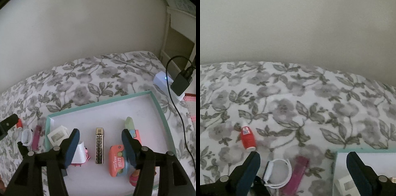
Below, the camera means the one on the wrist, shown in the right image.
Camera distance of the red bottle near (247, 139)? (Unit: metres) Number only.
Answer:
0.233
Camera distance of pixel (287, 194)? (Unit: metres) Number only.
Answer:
0.176
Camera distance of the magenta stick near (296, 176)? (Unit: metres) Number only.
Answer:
0.196
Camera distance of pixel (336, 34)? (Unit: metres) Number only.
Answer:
0.360
